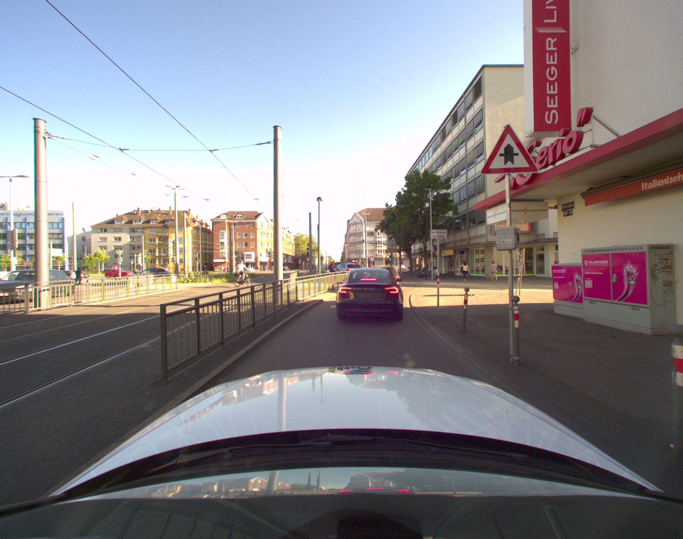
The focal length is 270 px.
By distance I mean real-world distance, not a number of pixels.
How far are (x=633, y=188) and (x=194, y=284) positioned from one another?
24.2 m

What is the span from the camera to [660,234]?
5270mm

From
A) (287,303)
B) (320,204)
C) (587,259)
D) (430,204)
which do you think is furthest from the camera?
(430,204)

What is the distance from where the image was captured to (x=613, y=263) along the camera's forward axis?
18.8 feet

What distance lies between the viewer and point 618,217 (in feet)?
20.0

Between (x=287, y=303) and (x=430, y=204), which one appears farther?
(x=430, y=204)

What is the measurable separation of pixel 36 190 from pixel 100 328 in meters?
6.85

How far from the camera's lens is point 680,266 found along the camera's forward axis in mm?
4966

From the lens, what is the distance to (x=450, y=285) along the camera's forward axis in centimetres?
1851

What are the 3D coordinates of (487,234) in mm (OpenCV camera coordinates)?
(13694, -3247, 25167)

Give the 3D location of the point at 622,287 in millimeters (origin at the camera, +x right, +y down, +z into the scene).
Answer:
(5854, 360, 5562)

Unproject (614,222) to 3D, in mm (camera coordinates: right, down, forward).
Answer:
(6356, -1092, 6175)

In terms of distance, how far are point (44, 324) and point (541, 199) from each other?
1415 centimetres

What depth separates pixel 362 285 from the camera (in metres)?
6.94

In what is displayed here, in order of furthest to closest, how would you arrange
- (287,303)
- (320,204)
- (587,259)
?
1. (320,204)
2. (287,303)
3. (587,259)

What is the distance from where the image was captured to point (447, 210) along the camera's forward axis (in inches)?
1096

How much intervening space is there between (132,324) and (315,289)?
6.43 meters

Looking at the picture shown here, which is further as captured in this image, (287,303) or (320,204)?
(320,204)

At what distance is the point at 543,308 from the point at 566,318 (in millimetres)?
1544

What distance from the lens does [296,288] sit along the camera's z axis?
9.78m

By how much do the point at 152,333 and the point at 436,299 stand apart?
9.58 meters

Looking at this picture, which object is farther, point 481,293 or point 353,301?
point 481,293

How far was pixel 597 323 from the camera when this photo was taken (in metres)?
6.03
